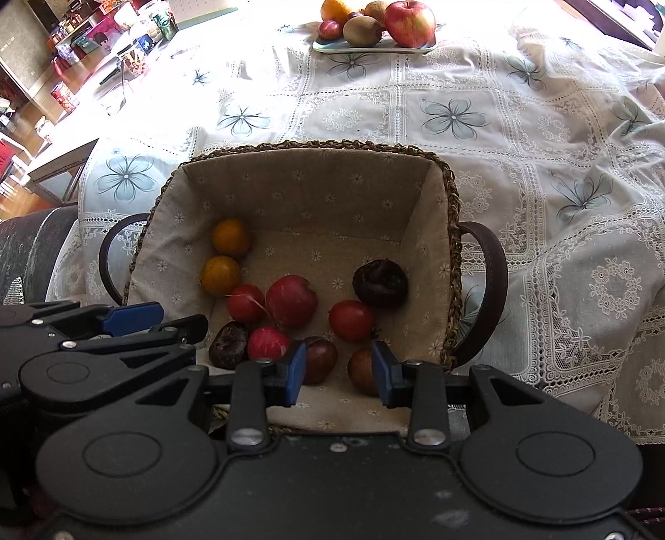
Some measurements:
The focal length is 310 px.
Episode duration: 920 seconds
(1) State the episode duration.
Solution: 920 seconds
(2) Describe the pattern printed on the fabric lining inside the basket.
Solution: Small white flowers
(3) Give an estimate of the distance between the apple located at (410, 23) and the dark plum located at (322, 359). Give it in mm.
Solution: 424
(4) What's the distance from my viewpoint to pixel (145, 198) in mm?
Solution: 299
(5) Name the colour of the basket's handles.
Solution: The basket's handles are dark brown.
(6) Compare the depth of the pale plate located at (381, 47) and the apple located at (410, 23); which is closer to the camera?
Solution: apple
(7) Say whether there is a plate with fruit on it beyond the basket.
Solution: Yes, a plate of fruit sits beyond the basket.
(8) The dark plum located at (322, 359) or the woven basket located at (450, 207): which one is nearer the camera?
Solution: woven basket
